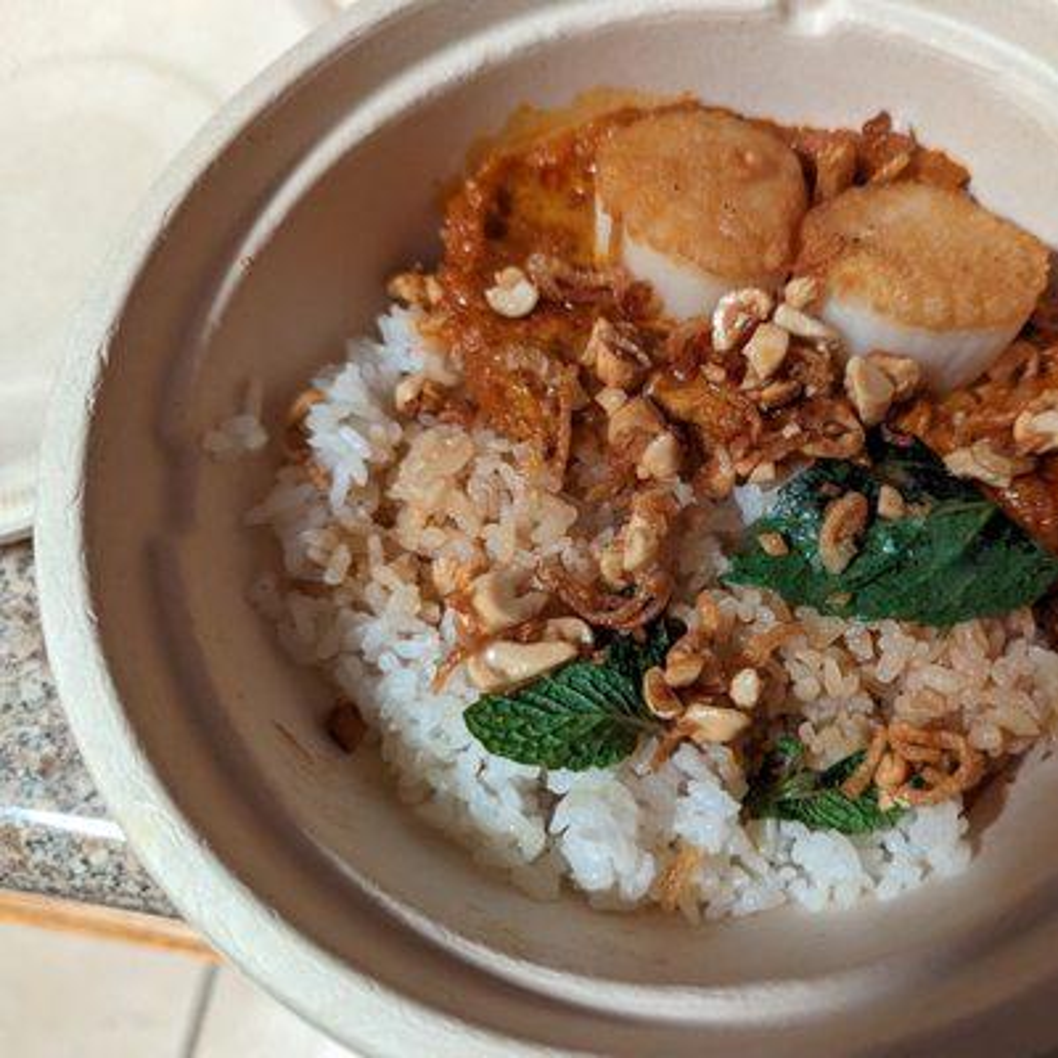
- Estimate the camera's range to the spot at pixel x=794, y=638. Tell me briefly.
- I'd say 29 centimeters.
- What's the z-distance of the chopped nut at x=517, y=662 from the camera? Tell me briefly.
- That's 28 centimeters.
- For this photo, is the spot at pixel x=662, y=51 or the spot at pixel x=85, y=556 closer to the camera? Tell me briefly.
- The closer one is the spot at pixel x=85, y=556.
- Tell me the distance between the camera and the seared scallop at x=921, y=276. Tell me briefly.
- Estimated at 29 centimeters.
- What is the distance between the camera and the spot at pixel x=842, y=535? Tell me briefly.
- Somewhere near 28 centimeters.
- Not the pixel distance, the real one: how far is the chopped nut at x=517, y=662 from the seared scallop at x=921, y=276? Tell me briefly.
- About 9 centimeters, straight-line.
